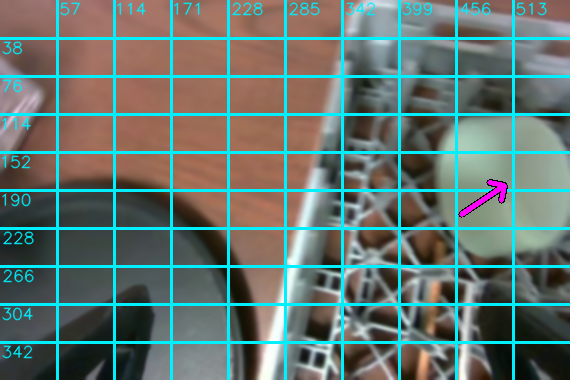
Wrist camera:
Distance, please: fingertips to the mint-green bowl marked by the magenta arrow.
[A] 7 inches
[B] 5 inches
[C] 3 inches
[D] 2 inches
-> [A] 7 inches
